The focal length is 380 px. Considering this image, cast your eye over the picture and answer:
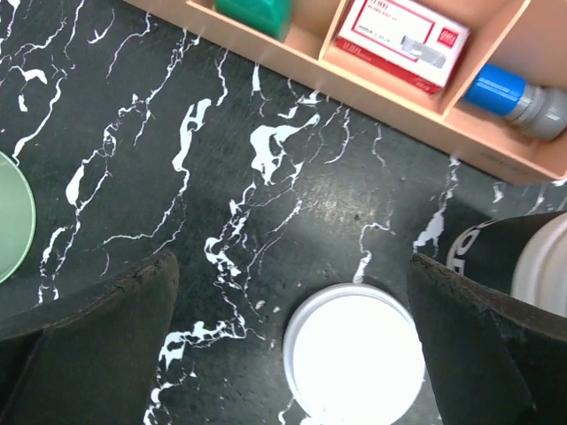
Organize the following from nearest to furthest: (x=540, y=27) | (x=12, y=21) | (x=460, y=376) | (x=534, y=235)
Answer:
(x=460, y=376), (x=534, y=235), (x=540, y=27), (x=12, y=21)

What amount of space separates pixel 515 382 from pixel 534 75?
22.6cm

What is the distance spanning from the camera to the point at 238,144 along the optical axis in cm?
25.9

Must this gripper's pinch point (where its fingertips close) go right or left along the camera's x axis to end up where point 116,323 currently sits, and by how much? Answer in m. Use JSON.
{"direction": "left", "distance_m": 0.046}

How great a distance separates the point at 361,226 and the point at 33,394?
215 mm

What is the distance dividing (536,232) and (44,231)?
0.944ft

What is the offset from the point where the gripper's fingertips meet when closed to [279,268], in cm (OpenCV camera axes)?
(-0.5, 1.9, 10.9)

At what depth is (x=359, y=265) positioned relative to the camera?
0.850 feet

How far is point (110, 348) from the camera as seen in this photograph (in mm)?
97

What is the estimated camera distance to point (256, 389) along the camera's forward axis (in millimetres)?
258

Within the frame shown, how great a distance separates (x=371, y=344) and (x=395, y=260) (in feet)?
0.21

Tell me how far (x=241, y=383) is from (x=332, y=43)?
0.23 m

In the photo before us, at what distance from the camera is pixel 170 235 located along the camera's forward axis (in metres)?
0.26

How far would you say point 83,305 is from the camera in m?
0.09

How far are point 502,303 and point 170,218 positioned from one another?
0.694ft

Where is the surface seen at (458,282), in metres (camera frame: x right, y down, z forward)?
(0.050, 0.020, 0.107)

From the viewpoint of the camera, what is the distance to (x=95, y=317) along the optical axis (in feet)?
0.29

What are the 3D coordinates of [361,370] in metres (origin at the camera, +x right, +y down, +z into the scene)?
(0.045, 0.092, 0.219)

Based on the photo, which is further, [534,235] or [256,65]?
[256,65]

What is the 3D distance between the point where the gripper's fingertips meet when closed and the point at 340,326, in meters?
0.09

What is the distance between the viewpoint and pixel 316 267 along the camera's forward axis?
25.9 centimetres

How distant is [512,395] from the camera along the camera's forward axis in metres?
0.07

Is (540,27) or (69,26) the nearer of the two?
(540,27)

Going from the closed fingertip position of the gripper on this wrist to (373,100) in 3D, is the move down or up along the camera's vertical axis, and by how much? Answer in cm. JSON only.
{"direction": "up", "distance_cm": 8.8}

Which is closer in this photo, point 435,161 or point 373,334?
point 373,334

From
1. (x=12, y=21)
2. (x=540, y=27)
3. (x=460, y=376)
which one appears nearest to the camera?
(x=460, y=376)

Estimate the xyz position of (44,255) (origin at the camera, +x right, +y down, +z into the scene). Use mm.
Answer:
(-158, 29, 257)
